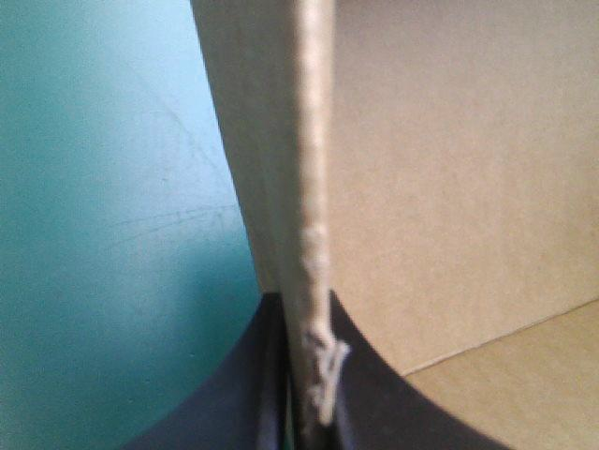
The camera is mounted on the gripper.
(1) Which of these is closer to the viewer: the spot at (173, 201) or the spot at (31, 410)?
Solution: Checking the spot at (173, 201) against the spot at (31, 410), the one with less depth is the spot at (31, 410).
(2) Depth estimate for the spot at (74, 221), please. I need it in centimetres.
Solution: Along the camera's viewing axis, the spot at (74, 221) is 30.5 cm out.
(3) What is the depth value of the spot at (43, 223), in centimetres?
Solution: The image puts the spot at (43, 223) at a depth of 29.9 cm.
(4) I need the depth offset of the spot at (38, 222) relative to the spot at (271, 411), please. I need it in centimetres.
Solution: The depth of the spot at (38, 222) exceeds that of the spot at (271, 411) by 23.1 cm.
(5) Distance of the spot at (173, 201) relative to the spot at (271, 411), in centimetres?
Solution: The straight-line distance between the spot at (271, 411) and the spot at (173, 201) is 27.2 cm.
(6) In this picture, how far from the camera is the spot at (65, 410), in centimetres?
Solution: The distance from the camera to the spot at (65, 410) is 27.7 cm.
